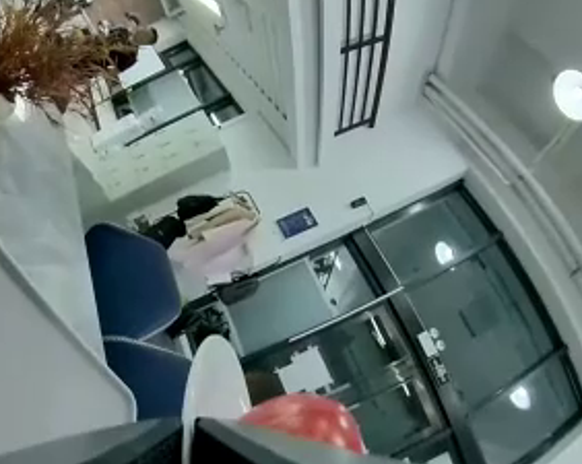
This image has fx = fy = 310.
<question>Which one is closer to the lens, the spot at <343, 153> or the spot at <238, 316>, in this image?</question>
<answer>spot at <238, 316></answer>
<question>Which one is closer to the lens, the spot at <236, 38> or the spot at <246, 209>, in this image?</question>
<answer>spot at <246, 209></answer>
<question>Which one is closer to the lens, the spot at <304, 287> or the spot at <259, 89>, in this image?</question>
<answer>spot at <304, 287></answer>
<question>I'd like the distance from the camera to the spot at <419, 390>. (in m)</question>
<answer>3.33</answer>
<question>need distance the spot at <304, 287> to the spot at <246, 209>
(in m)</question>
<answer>1.21</answer>
